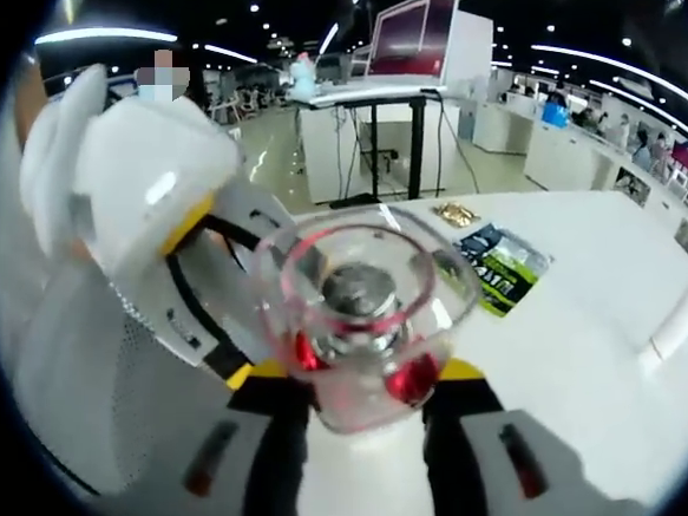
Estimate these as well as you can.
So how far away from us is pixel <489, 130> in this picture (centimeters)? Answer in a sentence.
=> From the viewpoint of this photo, pixel <489, 130> is 278.0 cm away.
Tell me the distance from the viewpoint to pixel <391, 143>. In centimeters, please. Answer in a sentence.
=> Along the camera's viewing axis, pixel <391, 143> is 197.9 cm out.
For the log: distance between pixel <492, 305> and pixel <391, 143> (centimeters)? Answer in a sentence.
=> Pixel <492, 305> and pixel <391, 143> are 206.8 cm apart.
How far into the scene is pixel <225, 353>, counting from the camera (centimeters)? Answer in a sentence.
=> The camera sees pixel <225, 353> at a depth of 12.9 cm.
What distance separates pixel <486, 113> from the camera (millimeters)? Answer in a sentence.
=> Along the camera's viewing axis, pixel <486, 113> is 2706 mm out.
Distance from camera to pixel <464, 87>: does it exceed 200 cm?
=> Yes
